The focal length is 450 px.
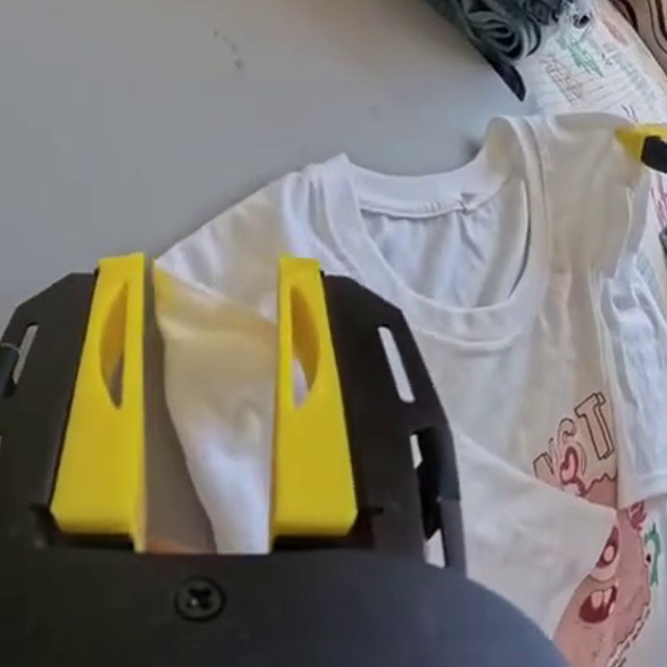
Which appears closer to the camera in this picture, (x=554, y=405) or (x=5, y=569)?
(x=5, y=569)

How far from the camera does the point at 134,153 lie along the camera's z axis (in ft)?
0.684

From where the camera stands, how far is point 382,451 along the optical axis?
81 mm

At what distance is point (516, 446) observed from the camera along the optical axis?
28.9 centimetres

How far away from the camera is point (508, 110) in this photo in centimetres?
40.8

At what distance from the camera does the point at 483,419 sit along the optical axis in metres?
0.279

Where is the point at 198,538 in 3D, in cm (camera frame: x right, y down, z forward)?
(-5.5, 9.4, 18.6)

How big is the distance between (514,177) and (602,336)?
15.6 cm

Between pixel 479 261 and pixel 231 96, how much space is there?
0.204 meters

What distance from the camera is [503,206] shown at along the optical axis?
1.116 ft

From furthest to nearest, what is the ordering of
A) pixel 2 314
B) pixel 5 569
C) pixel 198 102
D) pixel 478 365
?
1. pixel 478 365
2. pixel 198 102
3. pixel 2 314
4. pixel 5 569

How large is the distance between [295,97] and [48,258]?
0.195m

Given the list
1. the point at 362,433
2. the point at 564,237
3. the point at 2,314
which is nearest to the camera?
the point at 362,433

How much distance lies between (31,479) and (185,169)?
0.201 metres

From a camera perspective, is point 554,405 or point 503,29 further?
point 503,29

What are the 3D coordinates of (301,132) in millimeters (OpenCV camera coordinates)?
(-16, -127, 268)

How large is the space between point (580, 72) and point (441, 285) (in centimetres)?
55.6

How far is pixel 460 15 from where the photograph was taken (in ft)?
1.350

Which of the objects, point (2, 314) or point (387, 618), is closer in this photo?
point (387, 618)

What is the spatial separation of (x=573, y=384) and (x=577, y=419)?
0.026 meters

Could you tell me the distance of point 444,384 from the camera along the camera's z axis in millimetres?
269

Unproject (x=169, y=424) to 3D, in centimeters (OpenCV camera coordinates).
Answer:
(-7.2, 4.3, 19.2)

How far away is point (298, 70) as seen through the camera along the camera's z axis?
0.284m
